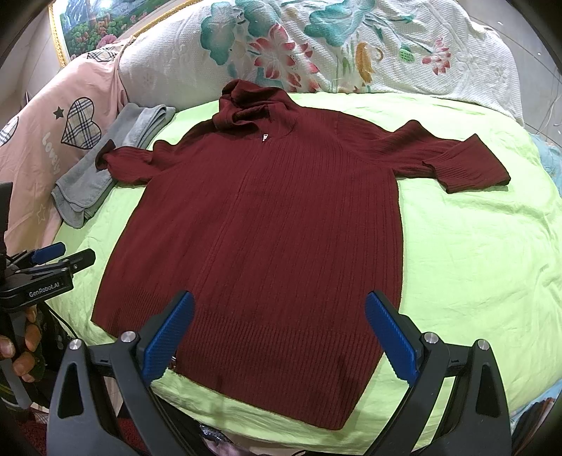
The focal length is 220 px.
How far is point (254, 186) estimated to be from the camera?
1.125ft

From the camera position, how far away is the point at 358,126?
0.384 m

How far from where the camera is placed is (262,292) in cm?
22.6

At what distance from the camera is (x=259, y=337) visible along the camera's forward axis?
19.4 centimetres

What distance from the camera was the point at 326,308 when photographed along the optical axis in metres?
0.196

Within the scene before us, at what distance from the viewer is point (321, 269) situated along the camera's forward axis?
0.227 m

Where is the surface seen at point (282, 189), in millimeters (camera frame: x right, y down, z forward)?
(8, -64, 329)

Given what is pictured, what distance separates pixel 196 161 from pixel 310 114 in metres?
0.272

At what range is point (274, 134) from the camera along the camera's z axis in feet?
1.423

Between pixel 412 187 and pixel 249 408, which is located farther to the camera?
pixel 412 187

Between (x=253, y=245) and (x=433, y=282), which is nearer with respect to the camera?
(x=433, y=282)

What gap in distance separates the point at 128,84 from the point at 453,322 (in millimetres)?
1072

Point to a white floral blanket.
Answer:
[351,45]

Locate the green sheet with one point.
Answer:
(474, 252)

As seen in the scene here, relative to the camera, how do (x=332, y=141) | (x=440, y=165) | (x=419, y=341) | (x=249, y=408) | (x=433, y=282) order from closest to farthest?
(x=419, y=341) → (x=249, y=408) → (x=433, y=282) → (x=440, y=165) → (x=332, y=141)

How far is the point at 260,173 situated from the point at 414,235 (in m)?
0.261

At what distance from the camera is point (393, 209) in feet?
0.806

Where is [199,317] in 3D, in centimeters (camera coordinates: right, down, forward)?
(-8.9, 9.9, 22.0)

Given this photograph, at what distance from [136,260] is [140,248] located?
0.023 m
